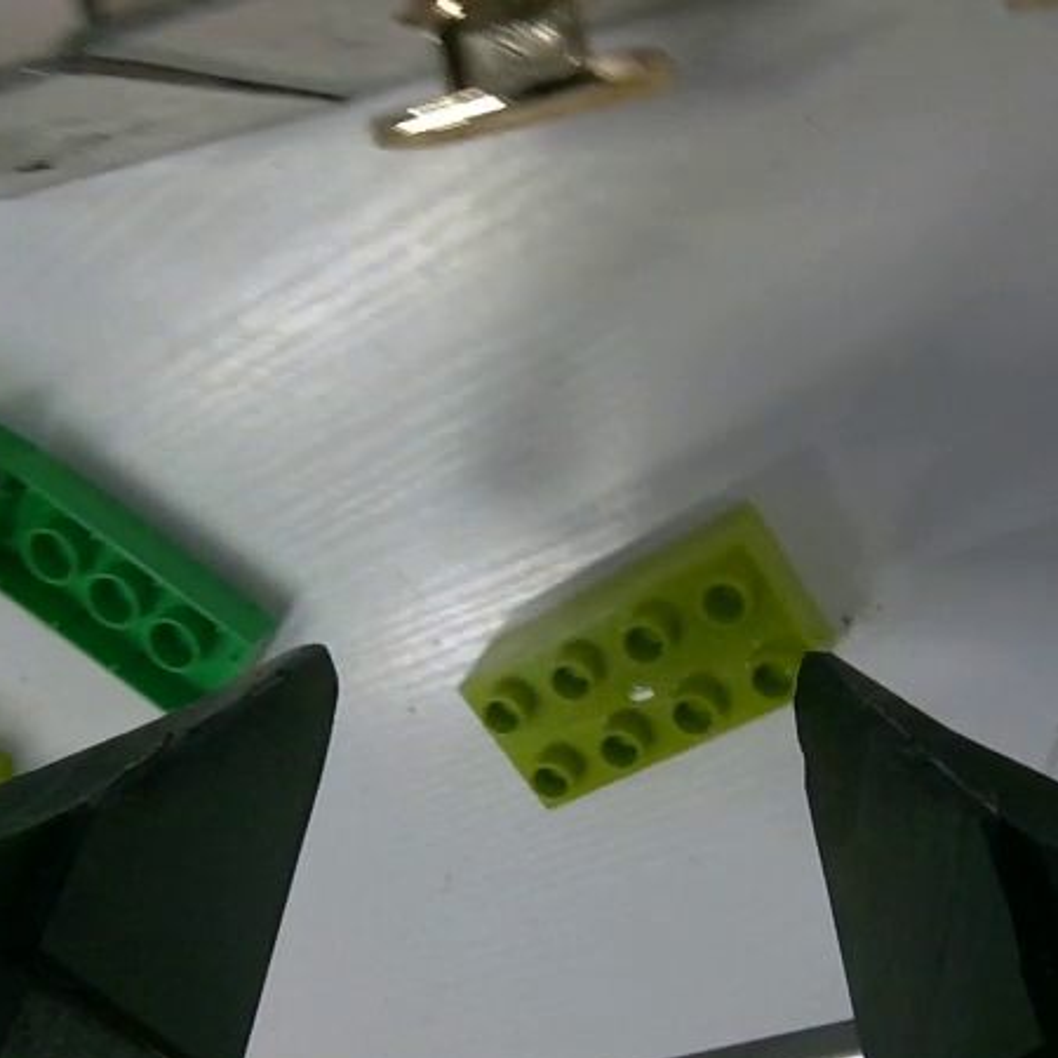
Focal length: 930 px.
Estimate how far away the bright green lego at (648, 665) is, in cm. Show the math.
Actual span ≈ 3.4 cm
Edges: (604, 582), (692, 746)
Span in pixels = √((692 - 604)² + (746 - 582)²) = 186 px
Depth = focal length · actual span / span in pixels = 930 · 3.4 / 186 = 17.0 cm
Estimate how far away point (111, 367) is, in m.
0.188
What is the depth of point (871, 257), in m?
0.148
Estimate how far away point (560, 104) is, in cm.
11.6
